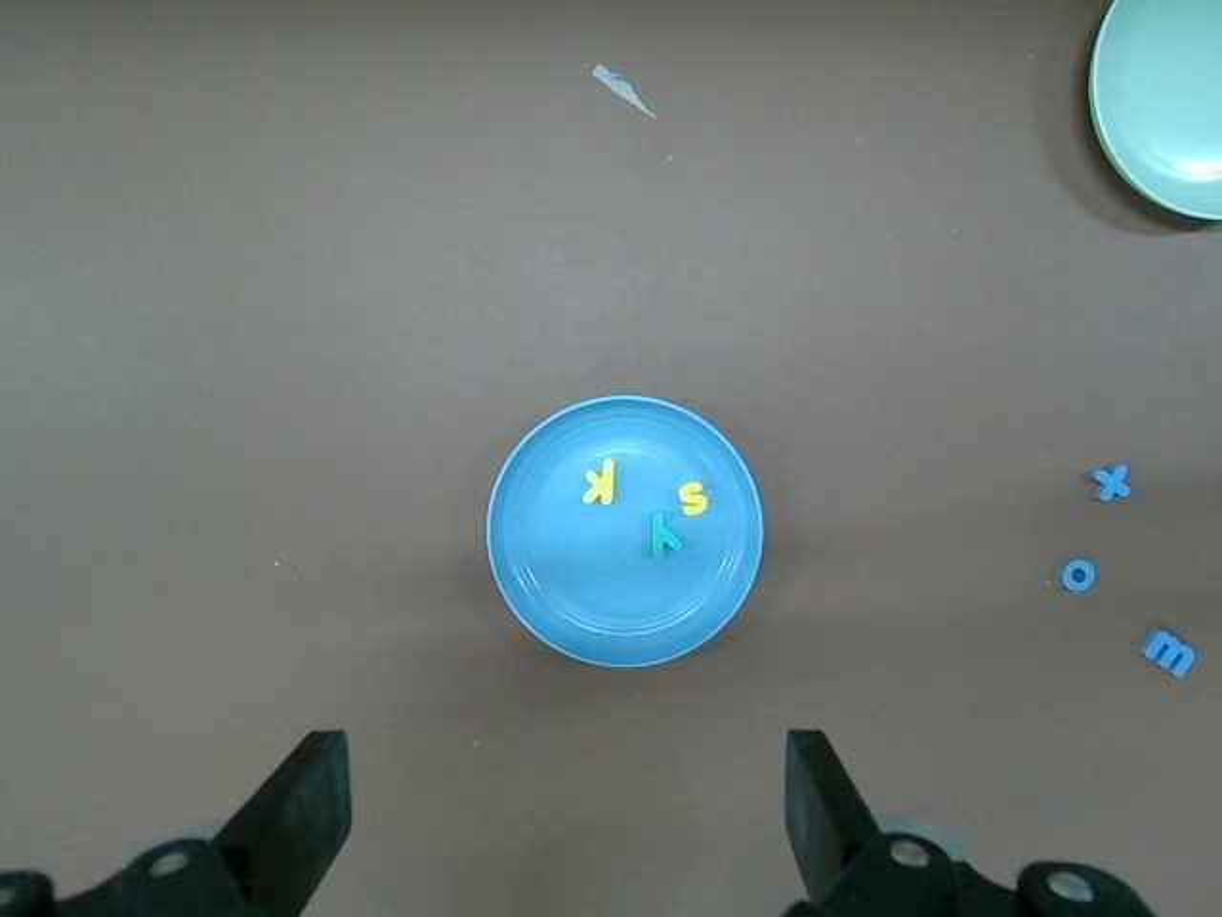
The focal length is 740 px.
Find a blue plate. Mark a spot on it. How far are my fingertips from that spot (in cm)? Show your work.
Where the fingertips would meet: at (570, 746), depth ~ 16.4 cm
Blue plate: at (625, 516), depth ~ 54.7 cm
Forward = object depth - fingertip depth = 54.7 - 16.4 = 38.3 cm
Right of the fingertips ~ 1.6 cm
Down from the fingertips ~ -2.6 cm
Distance = sqrt(forward**2 + right**2 + down**2) = sqrt(38.3**2 + 1.6**2 + (-2.6)**2) = 38.4 cm
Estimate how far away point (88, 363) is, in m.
0.535
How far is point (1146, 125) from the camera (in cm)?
53.1
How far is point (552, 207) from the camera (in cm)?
53.1
